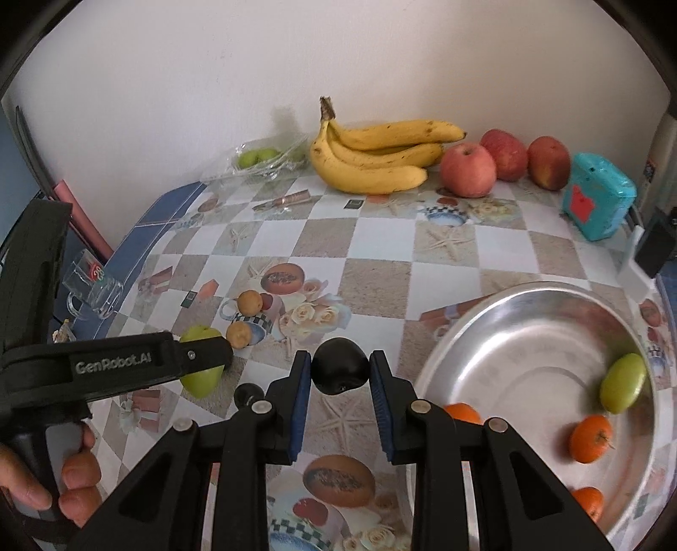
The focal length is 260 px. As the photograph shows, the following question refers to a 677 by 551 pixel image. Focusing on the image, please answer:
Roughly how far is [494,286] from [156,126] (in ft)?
2.50

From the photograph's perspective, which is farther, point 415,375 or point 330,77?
point 330,77

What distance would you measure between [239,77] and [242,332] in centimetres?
45.6

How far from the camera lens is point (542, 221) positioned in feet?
0.77

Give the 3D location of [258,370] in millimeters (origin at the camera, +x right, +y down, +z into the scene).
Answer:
(-70, 83, 211)

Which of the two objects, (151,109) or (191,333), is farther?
(151,109)

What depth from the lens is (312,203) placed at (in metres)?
0.34

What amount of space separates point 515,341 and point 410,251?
0.13 metres

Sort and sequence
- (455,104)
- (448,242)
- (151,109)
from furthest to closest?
(151,109) > (455,104) > (448,242)

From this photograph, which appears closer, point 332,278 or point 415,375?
point 415,375

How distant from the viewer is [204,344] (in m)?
0.13

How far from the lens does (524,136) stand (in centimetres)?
29.8

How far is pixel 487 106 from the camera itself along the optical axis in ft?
0.96

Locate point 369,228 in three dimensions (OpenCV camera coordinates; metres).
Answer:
(0.035, -0.052, 0.284)

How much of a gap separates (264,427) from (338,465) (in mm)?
120

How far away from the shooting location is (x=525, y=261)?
0.690ft

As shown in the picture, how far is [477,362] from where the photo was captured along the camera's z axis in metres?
0.17

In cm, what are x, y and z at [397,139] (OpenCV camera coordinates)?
(8.0, -18.8, 31.7)

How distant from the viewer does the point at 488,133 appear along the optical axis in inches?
11.20

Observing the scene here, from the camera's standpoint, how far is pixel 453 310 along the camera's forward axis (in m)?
0.20

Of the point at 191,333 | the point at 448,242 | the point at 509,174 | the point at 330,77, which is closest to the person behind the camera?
the point at 191,333

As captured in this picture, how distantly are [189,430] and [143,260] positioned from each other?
48.7 cm

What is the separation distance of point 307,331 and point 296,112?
0.39m
